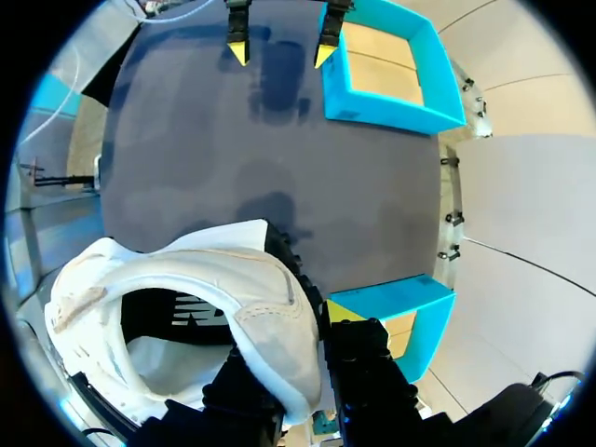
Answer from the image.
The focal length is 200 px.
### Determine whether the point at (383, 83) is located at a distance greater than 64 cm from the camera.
Nope

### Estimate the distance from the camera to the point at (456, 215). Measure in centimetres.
From where the picture was taken, the point at (456, 215) is about 139 cm away.

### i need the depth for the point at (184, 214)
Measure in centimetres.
The scene depth at the point at (184, 214) is 37 cm.

